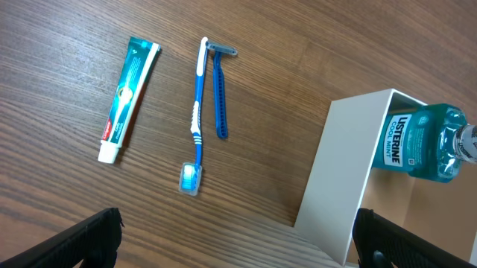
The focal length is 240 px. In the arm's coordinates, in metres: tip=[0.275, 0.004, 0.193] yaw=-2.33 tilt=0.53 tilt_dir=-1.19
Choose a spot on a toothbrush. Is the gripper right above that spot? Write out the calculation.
Toothbrush: pixel (191, 173)
Going straight down, the gripper lands at: (198, 166)
Gap right in the image ~ -0.008 m
Gap up in the image ~ -0.008 m
Image right, in the arm's axes = (cos(yaw), sin(yaw)) = (cos(-2.33), sin(-2.33)) = (-0.688, -0.725)
Image up, in the arm's axes = (-sin(yaw), cos(yaw)) = (0.725, -0.688)
Move = gap right * image right + gap up * image up = -0.008 * (-0.688, -0.725) + (-0.008) * (0.725, -0.688) = (0.000, 0.011) m
New position = tip + move = (0.275, 0.004) + (0.000, 0.011) = (0.275, 0.015) m
Distance to move = sqrt(0.000**2 + 0.011**2) = 0.011 m
Lined up (within 0.02 m)? 0.011 < 0.02, so yes
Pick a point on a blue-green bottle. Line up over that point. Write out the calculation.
Blue-green bottle: pixel (428, 138)
Going straight down, the gripper lands at: (198, 166)
Gap right in the image ~ 0.205 m
Gap up in the image ~ 0.034 m
Image right, in the arm's axes = (cos(yaw), sin(yaw)) = (cos(-2.33), sin(-2.33)) = (-0.688, -0.725)
Image up, in the arm's axes = (-sin(yaw), cos(yaw)) = (0.725, -0.688)
Move = gap right * image right + gap up * image up = 0.205 * (-0.688, -0.725) + 0.034 * (0.725, -0.688) = (-0.116, -0.172) m
New position = tip + move = (0.275, 0.004) + (-0.116, -0.172) = (0.159, -0.168) m
Distance to move = sqrt((-0.116)**2 + (-0.172)**2) = 0.207 m
Lined up to begin with (within 0.02 m)? 0.207 >= 0.02, so no
